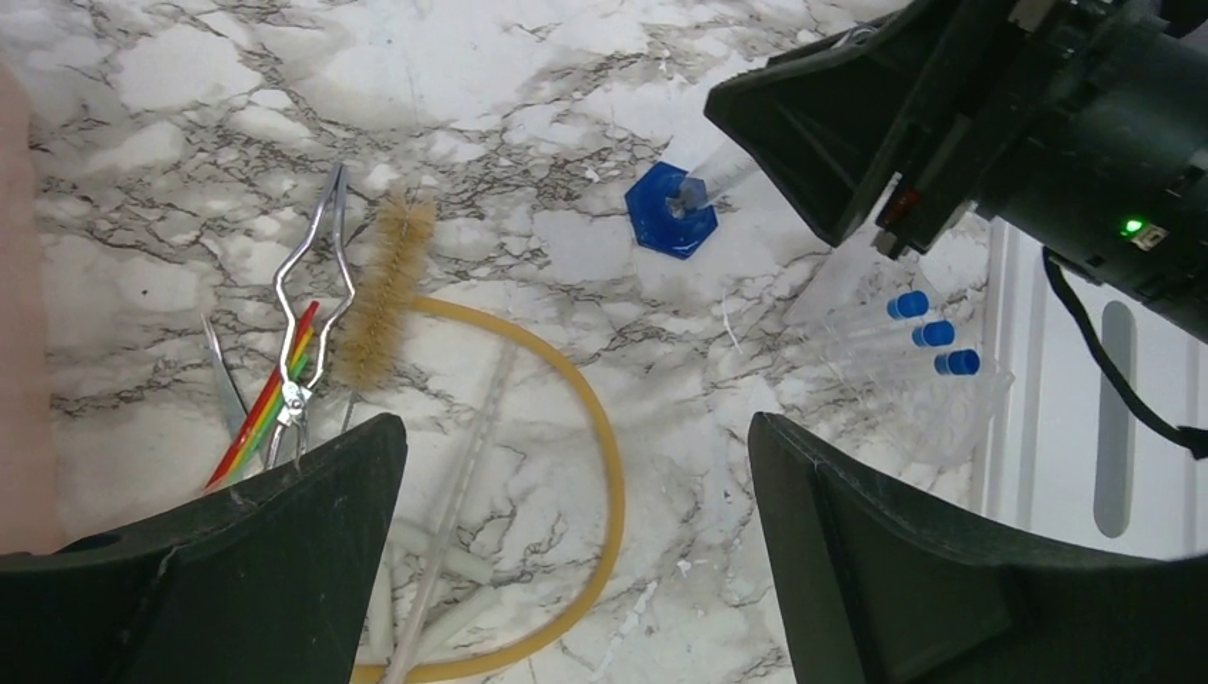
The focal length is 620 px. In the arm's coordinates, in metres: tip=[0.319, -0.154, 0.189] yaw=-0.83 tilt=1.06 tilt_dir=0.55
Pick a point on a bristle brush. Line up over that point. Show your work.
Bristle brush: at (375, 319)
Going straight down, the gripper lands at: (482, 439)
Offset right in the image ≈ -0.053 m
Offset up in the image ≈ 0.053 m
Image right, in the arm's axes = (cos(yaw), sin(yaw)) = (cos(-0.83), sin(-0.83)) = (0.675, -0.738)
Image up, in the arm's axes = (-sin(yaw), cos(yaw)) = (0.738, 0.675)
Move = offset right · image right + offset up · image up = -0.053 · (0.675, -0.738) + 0.053 · (0.738, 0.675) = (0.003, 0.075) m
Goal = tip + move = (0.319, -0.154) + (0.003, 0.075) = (0.322, -0.079) m
Distance to move = √(0.003² + 0.075²) = 0.075 m
Lined up before moving (within 0.02 m)? 0.075 ≥ 0.02, so no
